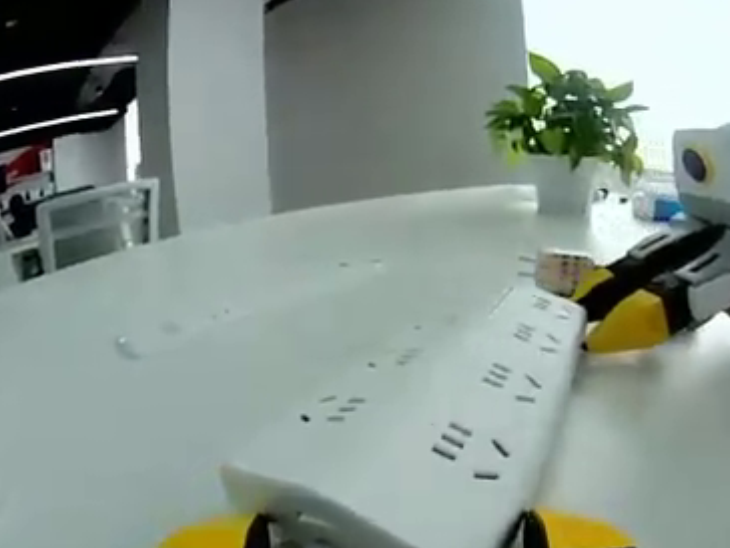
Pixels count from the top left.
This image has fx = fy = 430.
Prompt: Give a pixel on a square white column, and its distance along the optical axis in centimetres.
Response: x=217, y=77, 237.4 cm

Prompt: What's the z-distance of the point at x=35, y=422 from the camera? In centimetres, please. Reply in plain English.
Response: The point at x=35, y=422 lies at roughly 18.2 cm from the camera.

Prompt: At what distance from the camera does the point at x=83, y=310 appear? In centimetres, please. Reply in plain English.
Response: The depth of the point at x=83, y=310 is 38.7 cm.

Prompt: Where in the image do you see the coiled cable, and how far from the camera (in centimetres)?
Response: I don't see the coiled cable anywhere in the frame.

